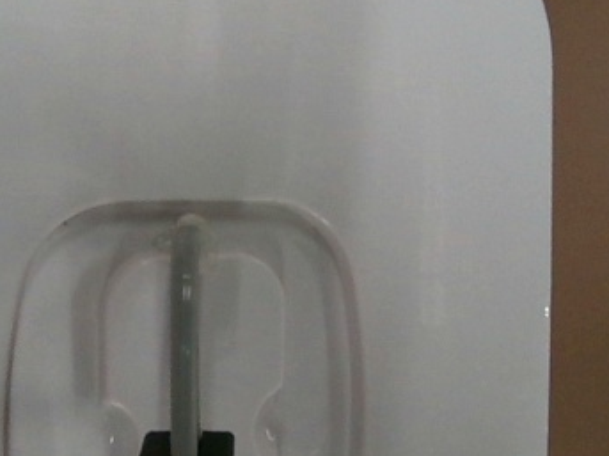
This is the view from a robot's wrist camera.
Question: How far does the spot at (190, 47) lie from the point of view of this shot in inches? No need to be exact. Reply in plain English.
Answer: In this image, the depth of the spot at (190, 47) is roughly 8 inches.

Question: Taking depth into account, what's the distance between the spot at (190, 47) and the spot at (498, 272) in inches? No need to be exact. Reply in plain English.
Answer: Measured point to point, the spot at (190, 47) and the spot at (498, 272) are 5 inches apart.

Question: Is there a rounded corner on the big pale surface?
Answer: Yes, its top right corner is rounded.

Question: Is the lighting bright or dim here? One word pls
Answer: Dim

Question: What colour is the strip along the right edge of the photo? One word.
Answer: Brown

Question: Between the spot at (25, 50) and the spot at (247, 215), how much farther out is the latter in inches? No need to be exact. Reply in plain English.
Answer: The depth offset of the spot at (247, 215) relative to the spot at (25, 50) is 1 inch.

